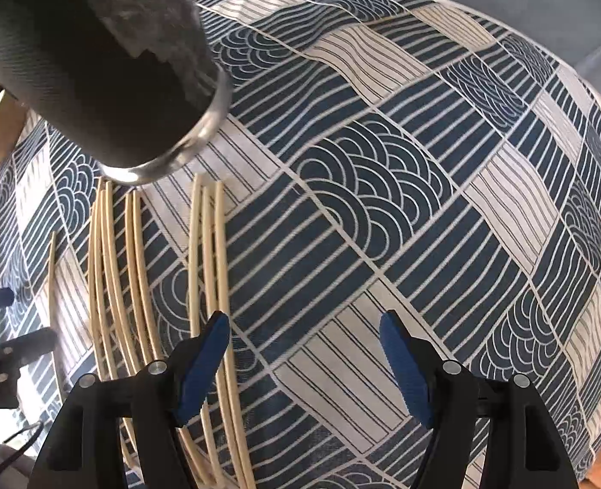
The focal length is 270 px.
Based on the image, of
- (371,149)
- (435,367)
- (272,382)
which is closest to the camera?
(435,367)

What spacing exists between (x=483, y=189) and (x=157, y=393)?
188 mm

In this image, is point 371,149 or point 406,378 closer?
point 406,378

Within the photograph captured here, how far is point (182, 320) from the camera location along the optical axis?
12.7cm

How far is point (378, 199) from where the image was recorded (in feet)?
0.44

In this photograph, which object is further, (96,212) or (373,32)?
(373,32)

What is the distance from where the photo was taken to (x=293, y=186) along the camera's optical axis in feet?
0.45

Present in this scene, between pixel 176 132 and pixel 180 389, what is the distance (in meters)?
0.13

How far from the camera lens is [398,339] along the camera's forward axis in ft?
0.29

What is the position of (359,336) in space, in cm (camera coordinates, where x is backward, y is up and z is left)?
(-12.2, -4.5, -2.9)

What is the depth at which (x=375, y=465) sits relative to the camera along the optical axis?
0.11 metres

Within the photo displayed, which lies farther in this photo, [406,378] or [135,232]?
[135,232]

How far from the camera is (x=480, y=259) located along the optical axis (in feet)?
0.41

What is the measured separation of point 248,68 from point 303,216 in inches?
4.80

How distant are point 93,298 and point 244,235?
0.368ft

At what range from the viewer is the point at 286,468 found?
0.11 meters

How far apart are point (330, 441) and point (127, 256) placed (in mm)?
154

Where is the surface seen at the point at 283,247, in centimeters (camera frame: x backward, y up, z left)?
(-13.2, -0.2, 0.9)

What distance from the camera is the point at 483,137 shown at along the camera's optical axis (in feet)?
0.46

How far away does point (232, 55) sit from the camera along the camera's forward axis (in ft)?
0.53

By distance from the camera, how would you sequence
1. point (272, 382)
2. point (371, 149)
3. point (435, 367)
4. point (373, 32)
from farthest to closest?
point (373, 32)
point (371, 149)
point (272, 382)
point (435, 367)

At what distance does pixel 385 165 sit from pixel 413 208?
0.093 ft

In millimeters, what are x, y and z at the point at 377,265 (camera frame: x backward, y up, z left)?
(-128, -10, -38)
